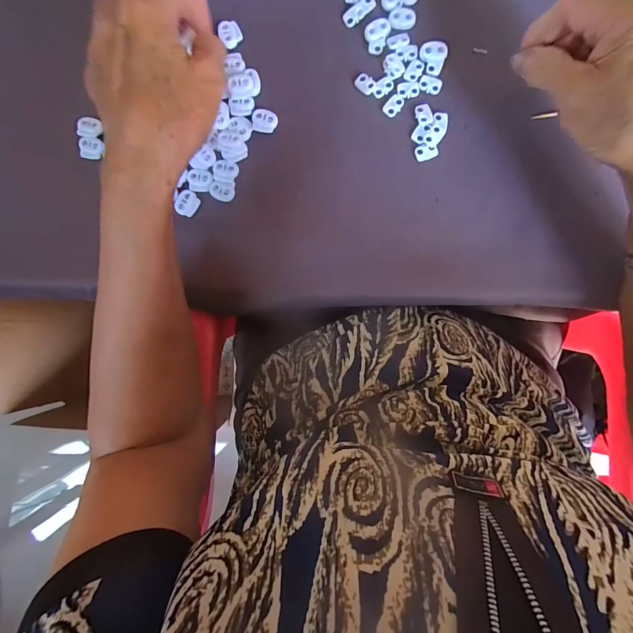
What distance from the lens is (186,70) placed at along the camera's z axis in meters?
0.191

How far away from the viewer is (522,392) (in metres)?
0.264

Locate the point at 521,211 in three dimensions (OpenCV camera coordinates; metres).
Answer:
(0.168, -0.086, 0.276)

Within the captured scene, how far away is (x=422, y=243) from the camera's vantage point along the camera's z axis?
0.299m

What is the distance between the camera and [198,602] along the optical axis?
0.149 metres

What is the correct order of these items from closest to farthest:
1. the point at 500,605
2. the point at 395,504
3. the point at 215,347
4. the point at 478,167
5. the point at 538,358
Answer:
the point at 500,605 → the point at 395,504 → the point at 478,167 → the point at 215,347 → the point at 538,358

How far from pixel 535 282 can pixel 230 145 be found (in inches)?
11.16

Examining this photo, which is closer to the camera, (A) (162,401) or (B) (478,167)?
(A) (162,401)

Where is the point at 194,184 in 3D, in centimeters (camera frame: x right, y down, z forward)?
(-10.7, -11.6, 29.6)

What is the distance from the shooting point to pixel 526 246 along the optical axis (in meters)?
0.280

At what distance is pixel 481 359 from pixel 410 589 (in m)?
0.184

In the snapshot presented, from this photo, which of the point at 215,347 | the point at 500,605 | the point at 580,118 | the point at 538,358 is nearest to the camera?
the point at 500,605

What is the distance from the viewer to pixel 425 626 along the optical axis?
0.124m

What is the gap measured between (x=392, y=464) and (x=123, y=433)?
19.0cm

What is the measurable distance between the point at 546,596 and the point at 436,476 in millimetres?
61

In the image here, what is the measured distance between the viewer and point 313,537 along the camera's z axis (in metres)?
0.159

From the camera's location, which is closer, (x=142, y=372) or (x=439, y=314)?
(x=142, y=372)

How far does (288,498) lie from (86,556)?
0.107 metres

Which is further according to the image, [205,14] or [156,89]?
[205,14]

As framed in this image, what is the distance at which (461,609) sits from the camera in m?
0.132

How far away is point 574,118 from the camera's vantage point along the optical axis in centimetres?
21.8

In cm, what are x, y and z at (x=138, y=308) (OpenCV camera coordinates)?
(-11.6, -0.5, 22.0)

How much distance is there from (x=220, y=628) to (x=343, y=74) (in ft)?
1.232
